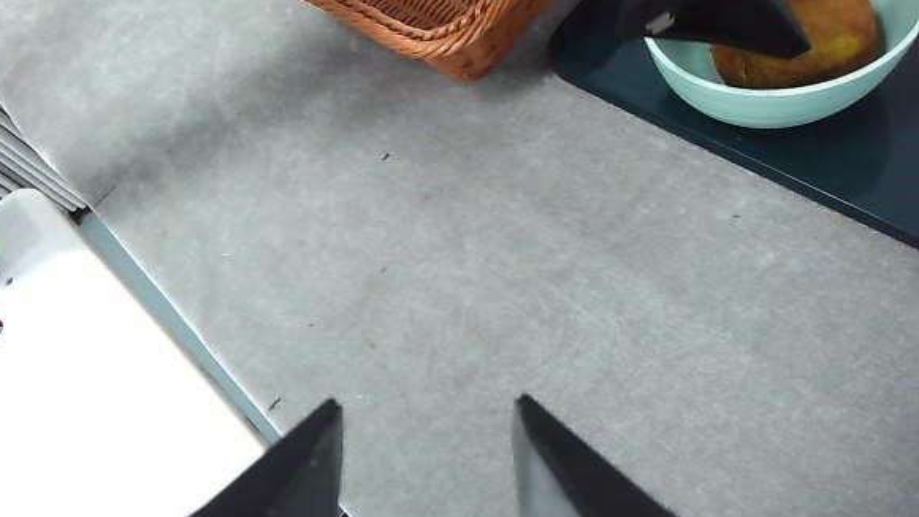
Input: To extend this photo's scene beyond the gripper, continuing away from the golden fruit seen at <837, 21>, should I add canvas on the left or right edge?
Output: left
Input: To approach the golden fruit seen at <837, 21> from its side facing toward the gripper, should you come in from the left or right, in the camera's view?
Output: left
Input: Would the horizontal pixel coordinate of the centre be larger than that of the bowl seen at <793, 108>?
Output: no
